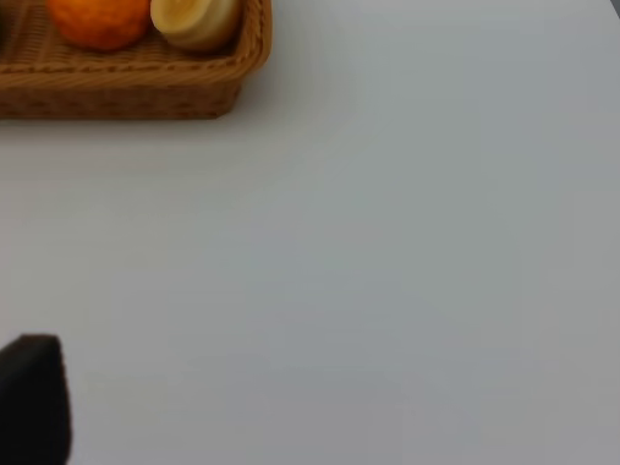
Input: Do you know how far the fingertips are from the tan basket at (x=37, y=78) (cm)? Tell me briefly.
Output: 41.6 cm from the fingertips.
